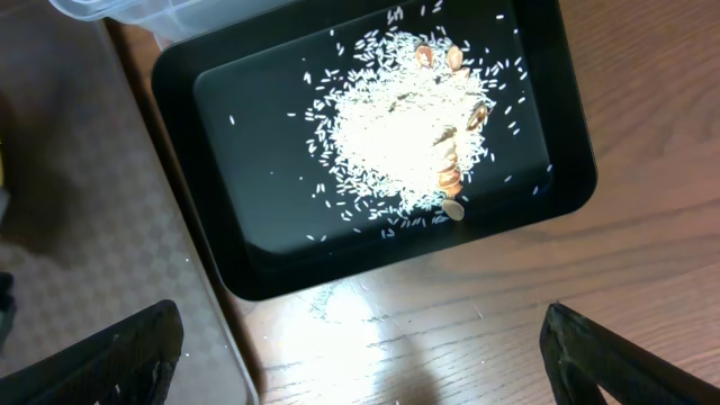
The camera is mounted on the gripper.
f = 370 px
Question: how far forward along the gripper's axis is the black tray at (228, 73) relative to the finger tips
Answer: ~224 millimetres

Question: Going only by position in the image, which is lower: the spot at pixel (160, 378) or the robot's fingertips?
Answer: the spot at pixel (160, 378)

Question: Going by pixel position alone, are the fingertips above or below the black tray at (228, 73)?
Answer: below

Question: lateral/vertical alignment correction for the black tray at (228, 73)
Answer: 100 millimetres left; 44 millimetres up

